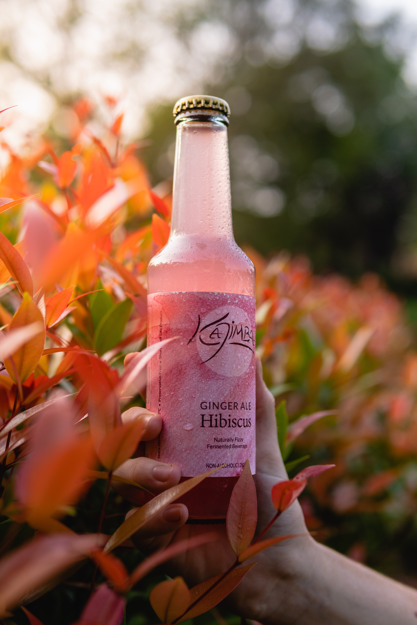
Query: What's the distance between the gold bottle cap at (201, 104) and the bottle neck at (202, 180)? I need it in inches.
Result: 1.7in
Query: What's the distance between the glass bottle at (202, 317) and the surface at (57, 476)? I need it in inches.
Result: 5.3in
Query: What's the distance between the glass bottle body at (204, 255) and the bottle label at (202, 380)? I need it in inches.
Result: 2.9in
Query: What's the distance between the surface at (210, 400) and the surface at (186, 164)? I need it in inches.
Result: 5.7in
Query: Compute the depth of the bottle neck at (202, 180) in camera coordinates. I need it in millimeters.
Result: 379mm
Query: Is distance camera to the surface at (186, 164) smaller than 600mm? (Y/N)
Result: Y
